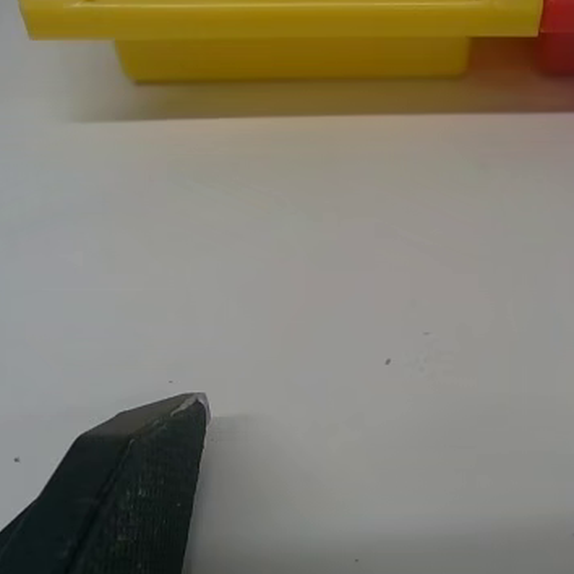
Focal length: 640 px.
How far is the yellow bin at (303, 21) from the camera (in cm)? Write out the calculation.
Physical span ≈ 11.5 cm
Edges: (26, 21), (539, 21)
Span in pixels = 539 − 26 = 513 px
Distance from the camera = focal length × physical span / span in pixels = 640 × 11.5 / 513 = 14.3 cm
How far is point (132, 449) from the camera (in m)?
0.075
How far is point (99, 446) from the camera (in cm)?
7.5
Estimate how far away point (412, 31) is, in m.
0.145
